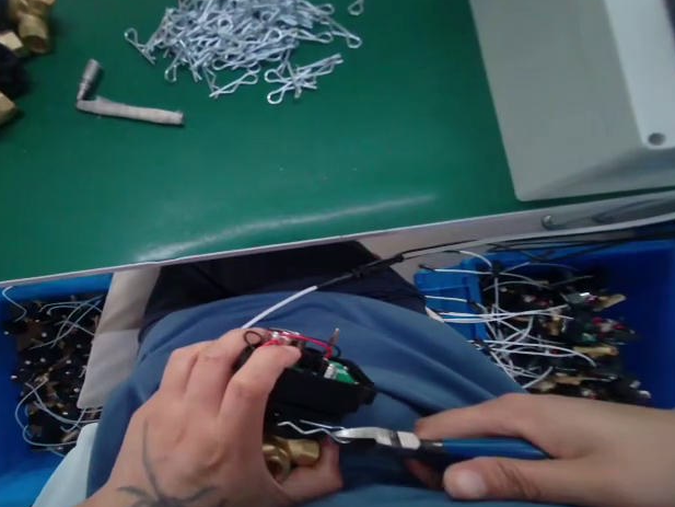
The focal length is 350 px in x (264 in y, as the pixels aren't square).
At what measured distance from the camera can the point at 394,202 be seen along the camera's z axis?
0.850 feet

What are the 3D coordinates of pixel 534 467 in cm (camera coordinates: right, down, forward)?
(7.4, 10.9, 14.3)

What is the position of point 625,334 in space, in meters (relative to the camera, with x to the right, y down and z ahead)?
(0.538, 0.222, 0.835)

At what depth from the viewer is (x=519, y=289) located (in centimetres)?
90.8

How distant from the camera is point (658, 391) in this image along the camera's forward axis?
3.051 ft

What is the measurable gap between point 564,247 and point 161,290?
759 millimetres

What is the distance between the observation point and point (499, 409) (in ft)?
0.556

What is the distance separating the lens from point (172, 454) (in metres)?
0.117

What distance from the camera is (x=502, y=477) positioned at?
138mm

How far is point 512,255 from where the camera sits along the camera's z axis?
834mm

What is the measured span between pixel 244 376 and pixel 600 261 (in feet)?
3.248

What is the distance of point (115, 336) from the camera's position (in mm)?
394

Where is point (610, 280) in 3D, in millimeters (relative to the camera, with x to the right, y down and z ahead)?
(548, 90, 920)

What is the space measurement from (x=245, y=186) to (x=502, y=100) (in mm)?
181

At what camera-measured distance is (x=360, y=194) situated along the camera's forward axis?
25.5 cm
